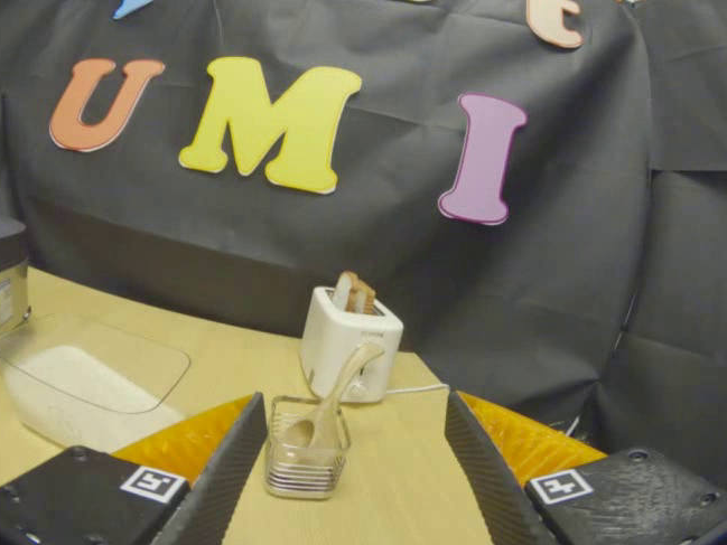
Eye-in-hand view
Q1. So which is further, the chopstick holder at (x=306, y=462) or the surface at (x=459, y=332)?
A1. surface at (x=459, y=332)

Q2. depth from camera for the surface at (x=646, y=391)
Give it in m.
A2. 0.598

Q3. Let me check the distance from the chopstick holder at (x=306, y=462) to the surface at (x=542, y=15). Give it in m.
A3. 1.136

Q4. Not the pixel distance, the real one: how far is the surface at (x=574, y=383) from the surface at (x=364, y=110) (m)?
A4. 0.850

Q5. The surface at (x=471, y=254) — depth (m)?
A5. 0.753

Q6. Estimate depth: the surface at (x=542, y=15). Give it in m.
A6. 0.642

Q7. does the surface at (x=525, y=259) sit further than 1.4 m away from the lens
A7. No

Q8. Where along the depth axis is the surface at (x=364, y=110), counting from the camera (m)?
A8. 0.701

